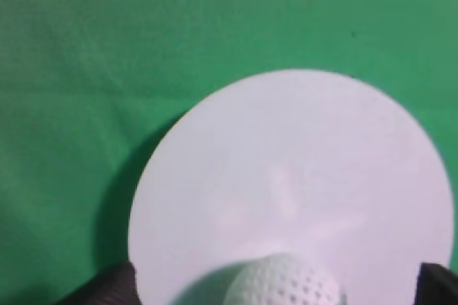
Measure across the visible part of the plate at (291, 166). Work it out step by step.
Real size ≈ 12.1 cm
Opposite edges: (130, 215), (452, 241)
Size in the image = √((452 − 130)² + (241 − 215)²) = 323 px
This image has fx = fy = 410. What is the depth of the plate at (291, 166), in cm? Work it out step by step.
Depth = focal length × real size ÷ size in the image = 410 × 12.1 ÷ 323 = 15.4 cm
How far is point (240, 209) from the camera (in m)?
0.155
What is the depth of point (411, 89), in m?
0.156
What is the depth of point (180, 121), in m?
0.152
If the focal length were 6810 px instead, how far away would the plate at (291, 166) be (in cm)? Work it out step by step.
Depth = focal length × real size ÷ size in the image = 6810 × 12.1 ÷ 323 = 255.1 cm
